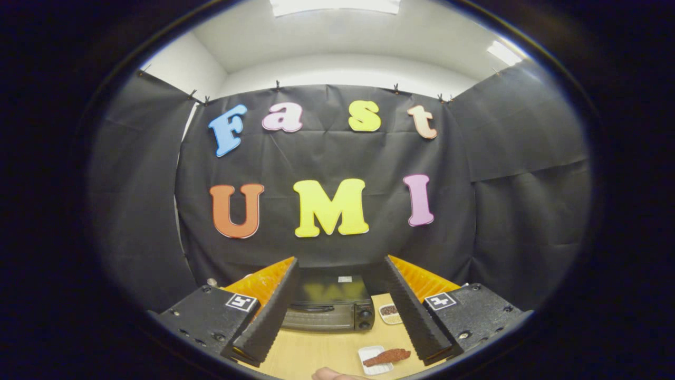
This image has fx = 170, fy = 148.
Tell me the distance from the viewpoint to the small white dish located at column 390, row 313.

Depth: 47.4 centimeters.

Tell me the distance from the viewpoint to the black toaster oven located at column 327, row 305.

Depth: 36.4 centimeters.

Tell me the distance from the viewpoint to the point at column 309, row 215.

Depth: 76.2 centimeters.

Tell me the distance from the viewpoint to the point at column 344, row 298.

Depth: 40.2 centimeters.

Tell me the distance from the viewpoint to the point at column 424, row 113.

Depth: 93.3 centimeters.

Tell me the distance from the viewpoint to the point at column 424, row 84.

Depth: 102.4 centimeters.

